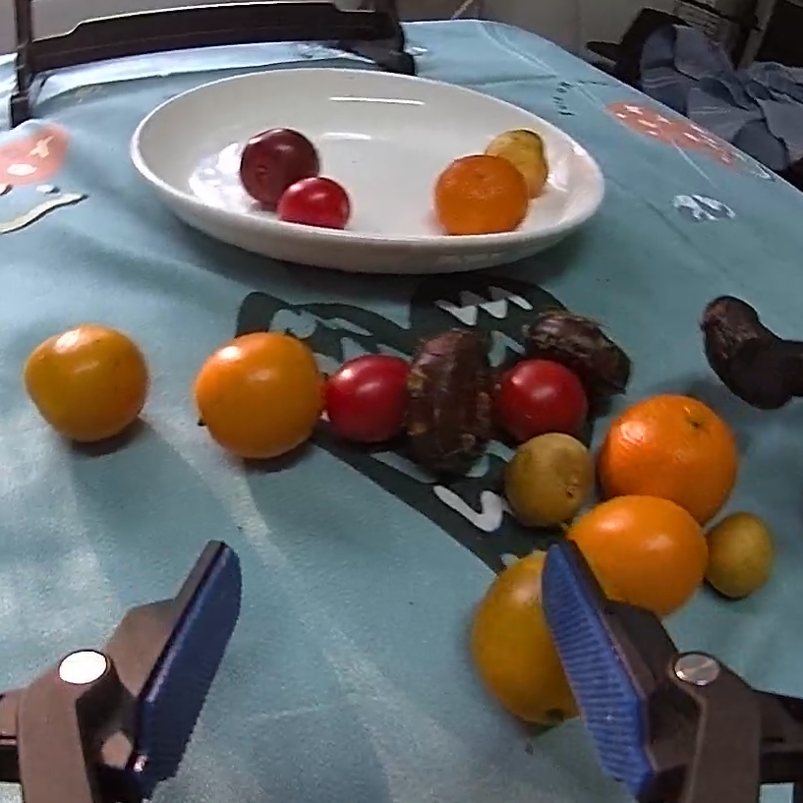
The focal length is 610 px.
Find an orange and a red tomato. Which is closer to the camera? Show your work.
Orange: pixel (666, 447), depth ~ 16.2 cm
Red tomato: pixel (367, 394), depth ~ 18.2 cm
Depths: 16.2 < 18.2
Answer: orange
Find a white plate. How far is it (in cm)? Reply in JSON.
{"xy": [388, 132], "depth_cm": 38.1}
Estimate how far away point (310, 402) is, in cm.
17.7
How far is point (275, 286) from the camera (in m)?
0.25
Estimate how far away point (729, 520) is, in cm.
16.4
